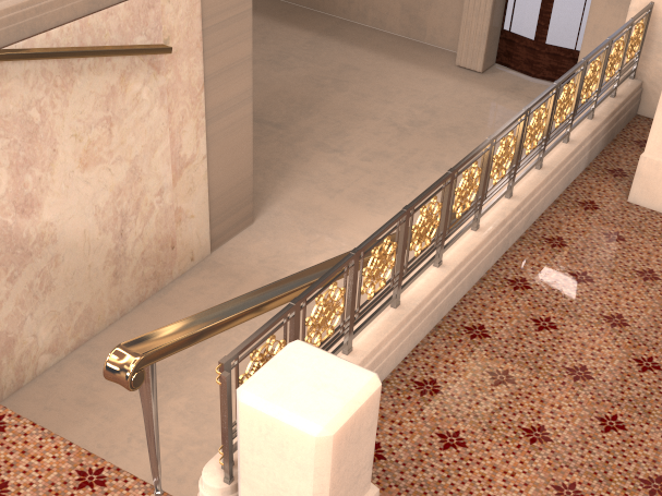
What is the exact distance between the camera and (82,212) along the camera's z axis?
8.83 meters

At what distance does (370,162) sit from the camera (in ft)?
42.2

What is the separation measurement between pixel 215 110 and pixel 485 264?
17.7 feet

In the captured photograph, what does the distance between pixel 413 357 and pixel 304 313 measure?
1.09m

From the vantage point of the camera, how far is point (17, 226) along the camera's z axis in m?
8.20

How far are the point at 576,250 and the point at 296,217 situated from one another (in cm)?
626

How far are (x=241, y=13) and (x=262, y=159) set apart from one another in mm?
2997

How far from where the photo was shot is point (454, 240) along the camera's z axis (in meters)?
5.02

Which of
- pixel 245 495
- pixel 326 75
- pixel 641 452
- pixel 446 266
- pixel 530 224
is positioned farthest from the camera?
pixel 326 75

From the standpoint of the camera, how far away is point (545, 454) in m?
4.18

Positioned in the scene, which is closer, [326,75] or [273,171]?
[273,171]

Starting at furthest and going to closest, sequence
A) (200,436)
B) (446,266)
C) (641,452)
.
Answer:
(200,436) → (446,266) → (641,452)

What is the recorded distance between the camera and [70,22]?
26.5ft

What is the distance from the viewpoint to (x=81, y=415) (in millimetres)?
8535

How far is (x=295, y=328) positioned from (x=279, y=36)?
13.1 meters

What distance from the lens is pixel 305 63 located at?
50.7ft

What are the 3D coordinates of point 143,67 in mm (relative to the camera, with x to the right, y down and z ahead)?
(-1650, -1568, 8965)

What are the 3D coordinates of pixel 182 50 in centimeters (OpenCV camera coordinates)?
(-136, -179, 937)

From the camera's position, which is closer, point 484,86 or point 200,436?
point 200,436

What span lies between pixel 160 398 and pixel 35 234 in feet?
5.85

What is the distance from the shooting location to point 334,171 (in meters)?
12.6

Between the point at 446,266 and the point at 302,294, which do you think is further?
the point at 446,266

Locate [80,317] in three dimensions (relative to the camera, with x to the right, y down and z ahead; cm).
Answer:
(-237, 67, 923)
